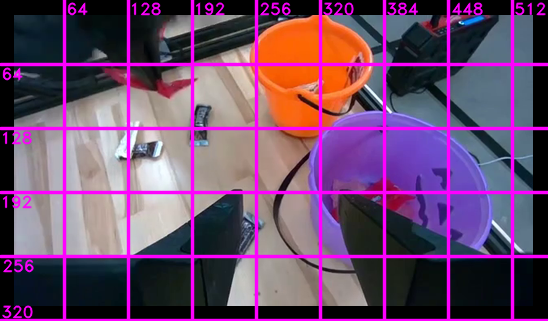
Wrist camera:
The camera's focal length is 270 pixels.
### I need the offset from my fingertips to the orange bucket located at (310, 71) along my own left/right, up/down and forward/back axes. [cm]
right: 5.5 cm, then up: 3.7 cm, then forward: 38.9 cm

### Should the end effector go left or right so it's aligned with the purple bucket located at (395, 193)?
right

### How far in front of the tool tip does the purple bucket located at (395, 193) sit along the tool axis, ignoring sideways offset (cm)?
23.6 cm

